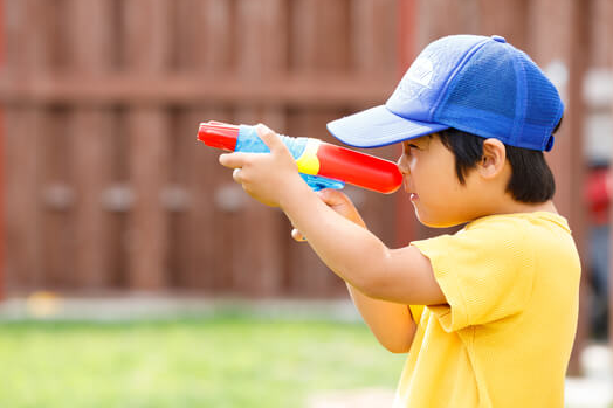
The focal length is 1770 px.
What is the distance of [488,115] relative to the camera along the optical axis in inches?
120

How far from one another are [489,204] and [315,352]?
7410mm

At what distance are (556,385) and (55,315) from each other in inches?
392

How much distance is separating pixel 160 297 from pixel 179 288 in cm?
20

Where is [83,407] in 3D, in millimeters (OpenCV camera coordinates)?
(-1031, 942, 8163)

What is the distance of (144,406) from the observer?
821cm

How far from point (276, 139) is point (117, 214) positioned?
33.4 feet

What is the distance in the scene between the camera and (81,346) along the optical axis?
10637 mm

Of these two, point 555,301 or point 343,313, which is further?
point 343,313

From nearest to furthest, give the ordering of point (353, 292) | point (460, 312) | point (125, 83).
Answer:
point (460, 312)
point (353, 292)
point (125, 83)

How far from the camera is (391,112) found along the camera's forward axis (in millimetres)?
3278

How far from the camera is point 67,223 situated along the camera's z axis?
13138 millimetres

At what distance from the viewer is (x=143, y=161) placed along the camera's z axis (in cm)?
1301

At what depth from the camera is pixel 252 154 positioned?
10.1 feet

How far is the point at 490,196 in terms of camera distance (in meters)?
3.14

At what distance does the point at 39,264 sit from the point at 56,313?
430 mm

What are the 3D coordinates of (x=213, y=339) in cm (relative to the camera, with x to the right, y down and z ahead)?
(-58, 84, 1100)

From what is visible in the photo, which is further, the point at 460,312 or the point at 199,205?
the point at 199,205

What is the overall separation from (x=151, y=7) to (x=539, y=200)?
9.96 meters

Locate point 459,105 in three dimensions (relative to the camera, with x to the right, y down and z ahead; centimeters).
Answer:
(26, -17, 306)

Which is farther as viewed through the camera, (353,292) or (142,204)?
(142,204)

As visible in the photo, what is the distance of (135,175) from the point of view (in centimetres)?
1303

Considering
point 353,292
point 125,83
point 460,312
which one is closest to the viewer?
point 460,312
